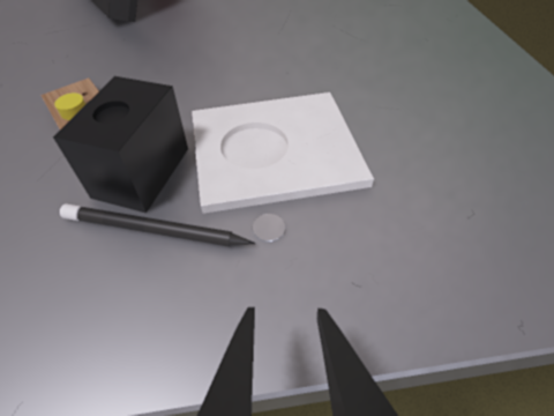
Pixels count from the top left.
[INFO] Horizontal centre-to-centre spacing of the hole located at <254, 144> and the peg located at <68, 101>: 6 inches
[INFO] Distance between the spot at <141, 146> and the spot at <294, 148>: 4 inches
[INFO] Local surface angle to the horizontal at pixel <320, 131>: 0°
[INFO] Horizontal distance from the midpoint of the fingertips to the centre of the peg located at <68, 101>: 9 inches
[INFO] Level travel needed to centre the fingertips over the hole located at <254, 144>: 6 inches
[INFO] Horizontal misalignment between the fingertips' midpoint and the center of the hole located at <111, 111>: 6 inches
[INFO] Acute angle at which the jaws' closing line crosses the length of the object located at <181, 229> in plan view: 12°
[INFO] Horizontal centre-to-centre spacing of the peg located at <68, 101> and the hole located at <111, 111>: 3 inches
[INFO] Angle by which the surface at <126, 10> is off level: 90°
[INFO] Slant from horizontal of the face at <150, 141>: 90°
